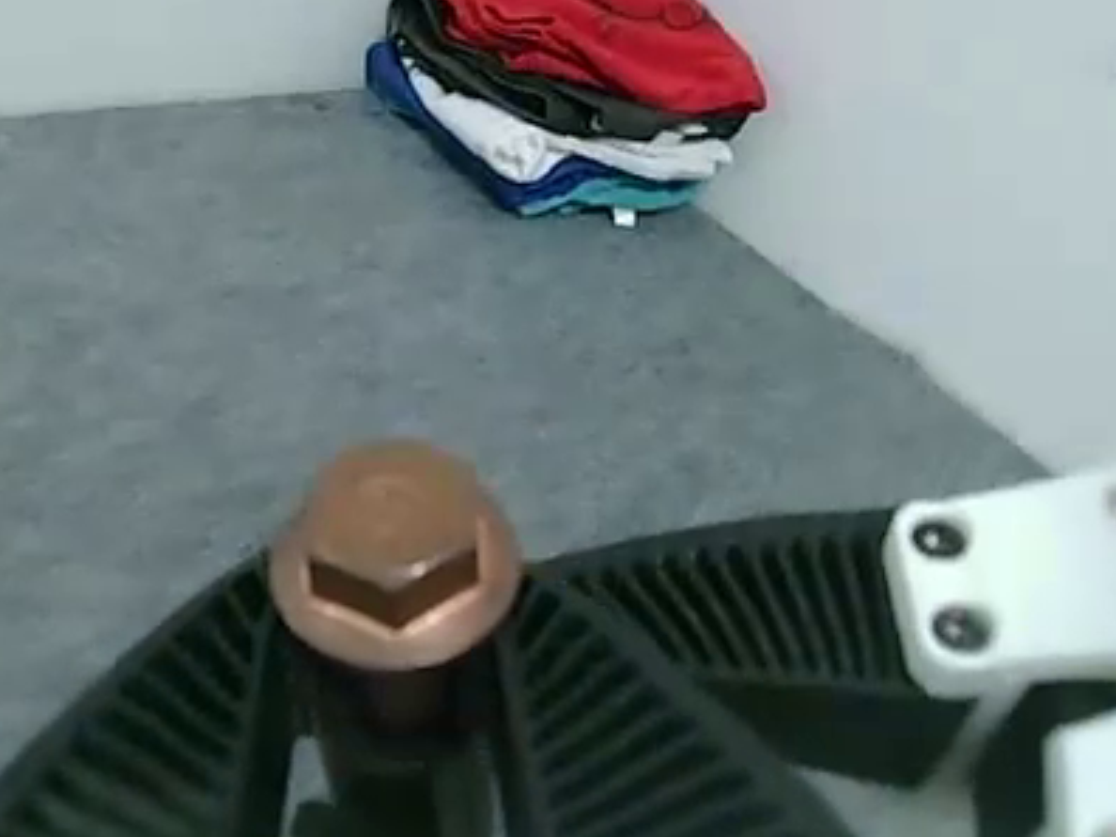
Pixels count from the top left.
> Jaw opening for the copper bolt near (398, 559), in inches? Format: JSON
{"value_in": 0.8}
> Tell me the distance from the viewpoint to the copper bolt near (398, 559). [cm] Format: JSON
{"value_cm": 11.3}
